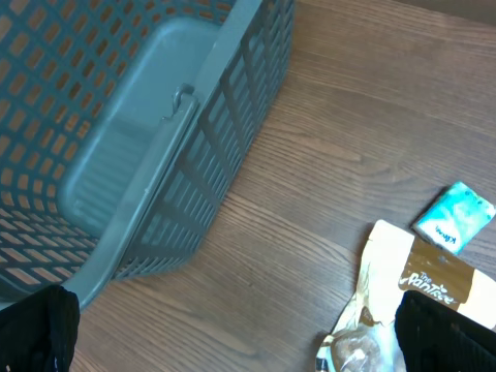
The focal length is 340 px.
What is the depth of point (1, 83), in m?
0.365
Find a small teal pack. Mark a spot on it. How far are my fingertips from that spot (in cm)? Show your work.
Where the fingertips would meet: at (230, 305), depth ≈ 9.5 cm
Small teal pack: at (461, 212), depth ≈ 37.7 cm
Forward = object depth - fingertip depth = 37.7 - 9.5 = 28.2 cm
Right of the fingertips ≈ 25.9 cm
Down from the fingertips ≈ -0.5 cm
Distance = sqrt(forward^2 + right^2 + down^2) = sqrt(28.2^2 + 25.9^2 + (-0.5)^2) = 38.3 cm
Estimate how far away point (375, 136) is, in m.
0.451
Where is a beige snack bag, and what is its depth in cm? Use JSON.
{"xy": [405, 265], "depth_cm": 35.9}
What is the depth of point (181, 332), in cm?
43.0
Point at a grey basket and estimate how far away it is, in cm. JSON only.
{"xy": [86, 103], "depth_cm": 47.3}
